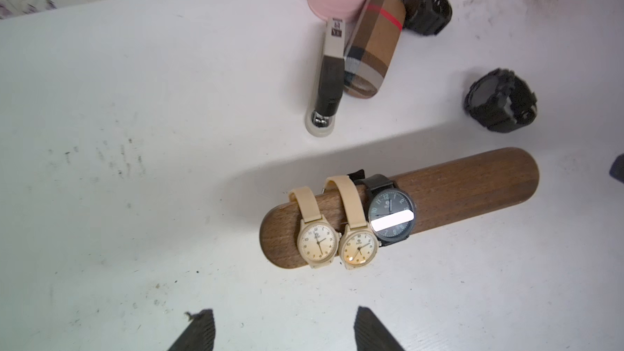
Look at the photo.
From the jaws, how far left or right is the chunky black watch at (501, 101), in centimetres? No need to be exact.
right 25 cm
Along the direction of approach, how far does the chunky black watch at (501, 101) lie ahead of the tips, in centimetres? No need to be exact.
23 cm
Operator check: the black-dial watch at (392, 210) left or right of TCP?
right
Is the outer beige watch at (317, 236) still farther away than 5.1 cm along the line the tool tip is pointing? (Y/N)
Y
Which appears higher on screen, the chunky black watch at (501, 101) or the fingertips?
the chunky black watch at (501, 101)
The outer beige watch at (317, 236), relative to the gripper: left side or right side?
right
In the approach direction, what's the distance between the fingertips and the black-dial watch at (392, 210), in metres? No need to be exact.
0.10 m
